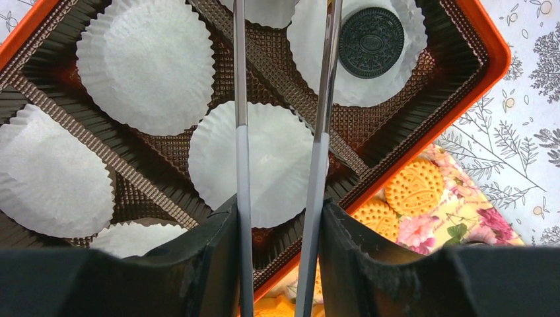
> Moving sideways at a steady speed, the orange cookie at 415,187 would exit the picture quickest by heading which way, left or right?
[A] left [B] right
B
> Which way, right or left, is the correct direction to pan the camera to centre the black cookie at 372,33?
[A] right [B] left
A
> If the orange cookie at 415,187 were shoved to the right across the picture, would it head toward the edge or the middle?
[A] the middle [B] the edge
B
> If the items were numbered upward starting from the bottom of the picture, which of the orange cookie at 415,187 or the black cookie at 372,33 gets the larger number?
[A] the black cookie [B] the orange cookie
A
